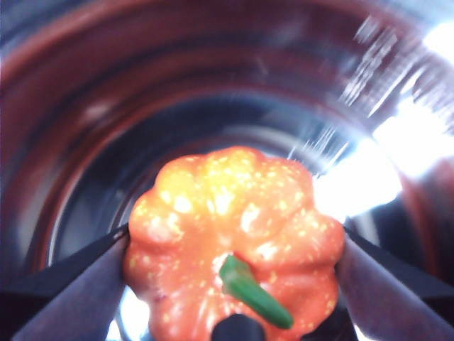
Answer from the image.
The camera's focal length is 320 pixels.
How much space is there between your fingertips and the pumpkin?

The gap from the gripper tips to the pumpkin is around 3.1 cm.

